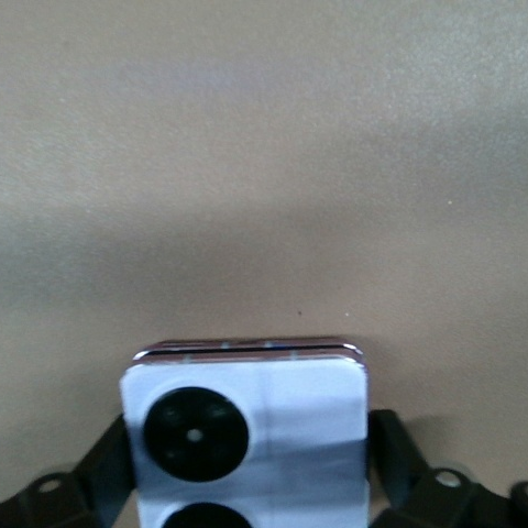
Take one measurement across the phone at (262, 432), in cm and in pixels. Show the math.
True size: about 7.0 cm
Opposite edges: (129, 434), (366, 432)
Size in pixels = sqrt((366 - 129)^2 + (434 - 432)^2) = 237 px
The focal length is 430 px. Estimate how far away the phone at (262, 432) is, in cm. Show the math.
Depth = focal length * true size / size in pixels = 430 * 7.0 / 237 = 12.7 cm
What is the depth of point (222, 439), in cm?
12.4
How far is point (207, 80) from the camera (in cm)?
11.8
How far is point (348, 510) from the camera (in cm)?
12.9
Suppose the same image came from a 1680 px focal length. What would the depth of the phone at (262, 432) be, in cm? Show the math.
Depth = focal length * true size / size in pixels = 1680 * 7.0 / 237 = 49.6 cm
